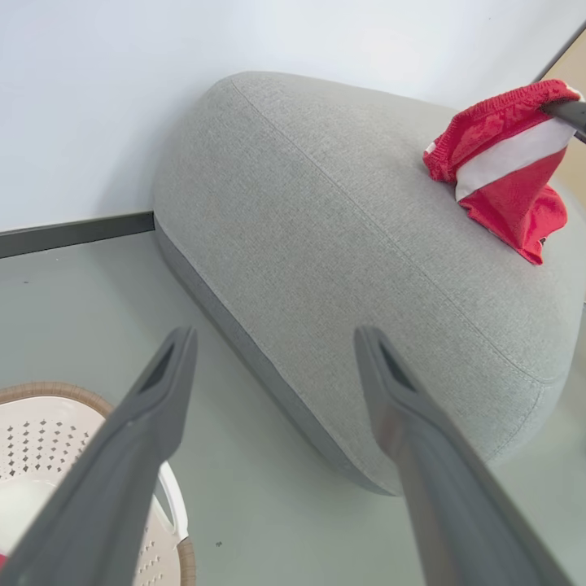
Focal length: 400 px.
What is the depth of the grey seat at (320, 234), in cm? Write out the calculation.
True size ~ 52.5 cm
Edges: (177, 129), (553, 405)
Size in the image = sqrt((553 - 177)**2 + (405 - 129)**2) = 466 px
Distance from the camera = focal length * true size / size in the image = 400 * 52.5 / 466 = 45.1 cm
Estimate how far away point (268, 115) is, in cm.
45.2
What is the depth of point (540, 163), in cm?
37.4
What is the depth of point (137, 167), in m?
0.581
